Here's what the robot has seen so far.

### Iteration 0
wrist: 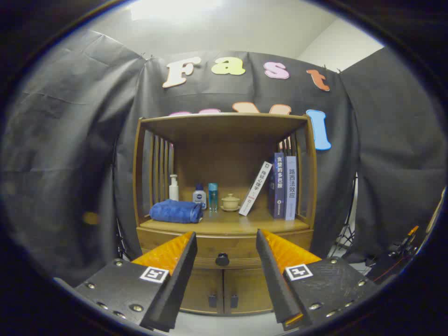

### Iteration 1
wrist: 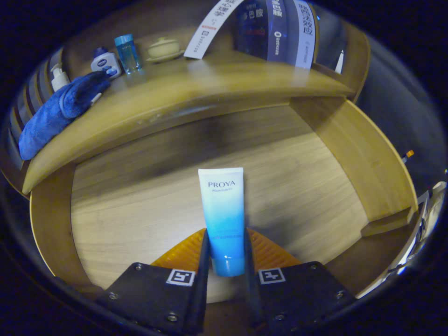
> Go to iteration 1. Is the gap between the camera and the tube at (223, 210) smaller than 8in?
Yes.
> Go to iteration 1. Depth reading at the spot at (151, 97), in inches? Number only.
4.7
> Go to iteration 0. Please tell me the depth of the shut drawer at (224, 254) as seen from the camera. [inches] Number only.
13.1
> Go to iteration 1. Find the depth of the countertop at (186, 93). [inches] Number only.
4.5
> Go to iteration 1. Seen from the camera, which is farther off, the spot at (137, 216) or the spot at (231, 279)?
spot at (137, 216)
